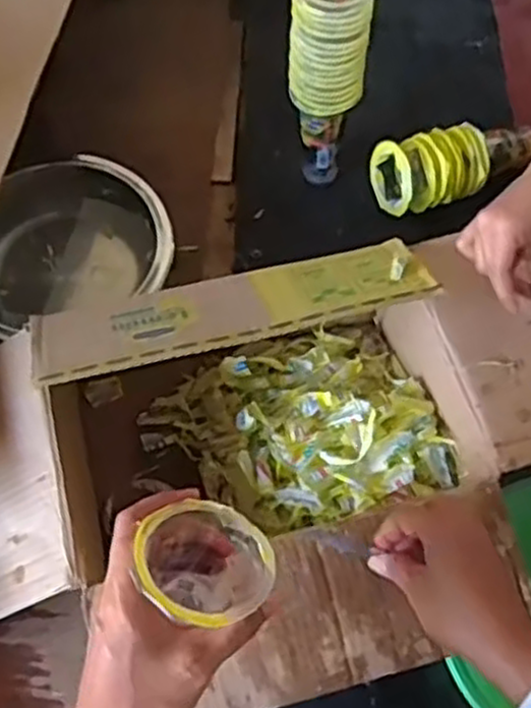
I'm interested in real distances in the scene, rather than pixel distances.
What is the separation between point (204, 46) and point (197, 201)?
0.24 metres

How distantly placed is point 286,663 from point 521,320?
1.133 ft

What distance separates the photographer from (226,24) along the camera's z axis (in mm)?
1058

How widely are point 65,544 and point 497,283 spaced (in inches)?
15.91

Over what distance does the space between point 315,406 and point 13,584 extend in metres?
0.30

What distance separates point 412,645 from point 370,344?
12.78 inches

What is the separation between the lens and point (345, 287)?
65.3cm

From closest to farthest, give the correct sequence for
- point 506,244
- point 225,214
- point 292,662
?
point 292,662, point 506,244, point 225,214

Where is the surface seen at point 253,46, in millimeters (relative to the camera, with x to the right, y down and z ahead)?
(-14, -372, 988)

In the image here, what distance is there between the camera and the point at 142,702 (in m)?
0.37

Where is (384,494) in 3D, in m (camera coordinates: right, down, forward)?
(0.102, 0.121, 0.662)

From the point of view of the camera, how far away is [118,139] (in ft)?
3.23

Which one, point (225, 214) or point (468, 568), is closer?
point (468, 568)

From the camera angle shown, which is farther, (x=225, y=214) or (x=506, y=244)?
(x=225, y=214)

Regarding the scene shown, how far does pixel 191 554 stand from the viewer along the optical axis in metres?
0.43

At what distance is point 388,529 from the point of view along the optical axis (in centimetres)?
54.3

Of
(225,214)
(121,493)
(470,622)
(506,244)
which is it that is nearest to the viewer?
(470,622)

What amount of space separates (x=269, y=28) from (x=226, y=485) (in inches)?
22.95

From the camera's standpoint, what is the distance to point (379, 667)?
573 mm

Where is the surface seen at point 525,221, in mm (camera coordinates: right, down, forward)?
(208, -105, 631)

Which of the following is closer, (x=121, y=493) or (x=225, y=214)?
(x=121, y=493)

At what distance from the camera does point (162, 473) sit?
0.74 meters

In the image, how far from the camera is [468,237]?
26.28 inches
